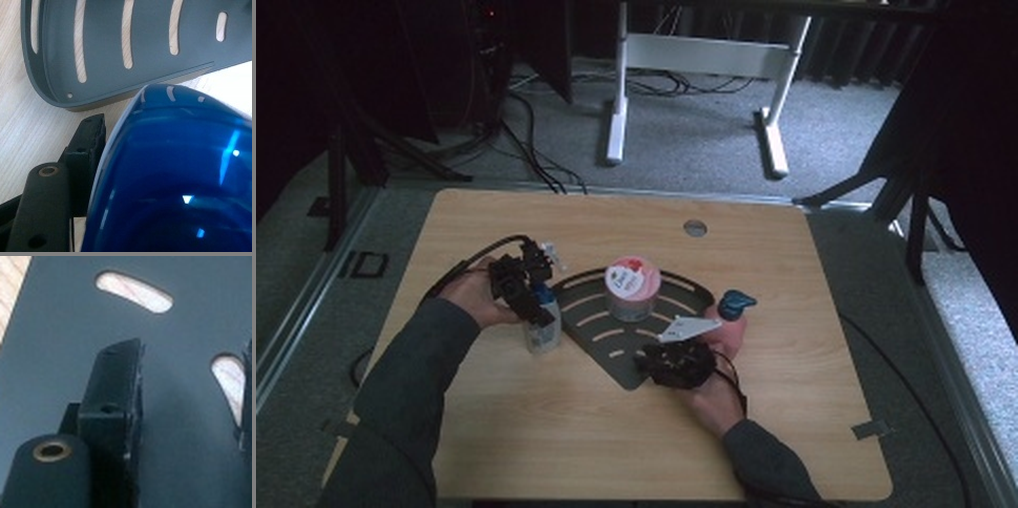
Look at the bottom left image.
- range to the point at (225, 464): 10.5 cm.
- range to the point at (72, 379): 12.2 cm.
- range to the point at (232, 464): 10.5 cm.
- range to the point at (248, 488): 10.2 cm.
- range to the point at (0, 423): 11.9 cm.
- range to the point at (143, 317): 12.9 cm.
